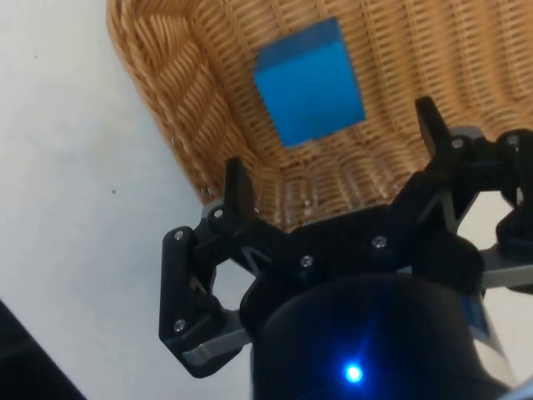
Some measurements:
Q1. How far back from the lens is the blue cube? [inches] No need to be exact. Just the number.
A1. 11

Q2. the blue cube, width
[inches] No need to be exact. Just the number.
A2. 2

Q3. the depth at the wicker basket? [inches] No need to be exact. Just the number.
A3. 12

